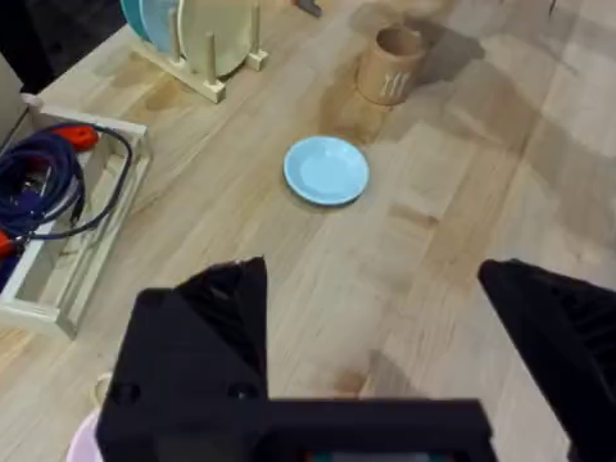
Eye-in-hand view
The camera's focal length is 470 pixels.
> depth of the spot at pixel (562,99)
Roughly 54.9 cm
> depth of the spot at pixel (340,393)
Roughly 34.5 cm
> depth of the spot at pixel (208,200)
Roughly 41.5 cm
> depth of the spot at pixel (298,352)
Roughly 35.5 cm
> depth of the spot at pixel (329,442)
Roughly 9.3 cm
> depth of the spot at pixel (448,362)
Roughly 36.8 cm
> If you stretched a string from the spot at pixel (562,99) straight to the spot at pixel (298,352), how long would it be?
Roughly 42.3 cm
